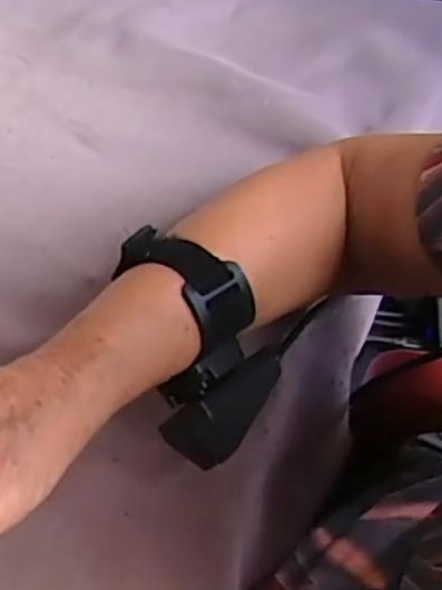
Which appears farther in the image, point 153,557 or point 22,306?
point 22,306

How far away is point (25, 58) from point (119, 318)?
355 millimetres

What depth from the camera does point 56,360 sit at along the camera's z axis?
255 mm

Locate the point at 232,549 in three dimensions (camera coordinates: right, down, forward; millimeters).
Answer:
(6, 131, 367)

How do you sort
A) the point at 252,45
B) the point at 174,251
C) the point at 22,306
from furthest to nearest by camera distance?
the point at 252,45
the point at 22,306
the point at 174,251

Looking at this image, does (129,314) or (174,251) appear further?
(174,251)

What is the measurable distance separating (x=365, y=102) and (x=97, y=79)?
19.9cm

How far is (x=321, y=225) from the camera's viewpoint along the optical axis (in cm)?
35.6

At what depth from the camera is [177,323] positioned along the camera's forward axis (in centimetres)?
29.6

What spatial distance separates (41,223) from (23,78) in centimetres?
14.4

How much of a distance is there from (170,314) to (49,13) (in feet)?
1.317

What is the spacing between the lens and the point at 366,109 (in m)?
0.535

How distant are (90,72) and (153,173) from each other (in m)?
0.105

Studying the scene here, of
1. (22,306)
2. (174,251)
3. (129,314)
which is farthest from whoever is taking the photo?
(22,306)

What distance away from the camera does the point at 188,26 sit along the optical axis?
57.9 centimetres

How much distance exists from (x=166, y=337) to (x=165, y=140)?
9.83 inches

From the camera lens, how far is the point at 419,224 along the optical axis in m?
0.339

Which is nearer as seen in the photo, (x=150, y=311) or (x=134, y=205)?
(x=150, y=311)

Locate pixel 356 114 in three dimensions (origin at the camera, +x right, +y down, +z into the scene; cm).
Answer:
(9.8, -13.1, 52.8)

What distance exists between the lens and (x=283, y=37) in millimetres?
585

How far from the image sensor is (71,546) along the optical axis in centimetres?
33.2

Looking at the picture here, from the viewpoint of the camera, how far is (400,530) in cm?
36.4

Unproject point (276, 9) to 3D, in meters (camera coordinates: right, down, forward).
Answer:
(0.046, -0.237, 0.603)
